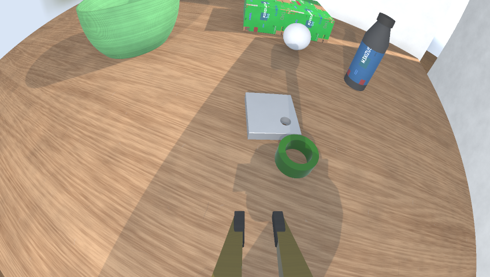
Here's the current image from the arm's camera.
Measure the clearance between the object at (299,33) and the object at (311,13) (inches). 1.0
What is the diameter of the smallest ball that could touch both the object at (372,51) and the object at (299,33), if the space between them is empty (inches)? 3.6
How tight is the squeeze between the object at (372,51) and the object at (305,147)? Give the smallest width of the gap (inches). 7.4
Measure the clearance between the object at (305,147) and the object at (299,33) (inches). 8.7
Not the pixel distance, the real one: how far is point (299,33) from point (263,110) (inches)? 7.9
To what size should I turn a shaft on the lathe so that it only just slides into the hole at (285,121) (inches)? 0.6
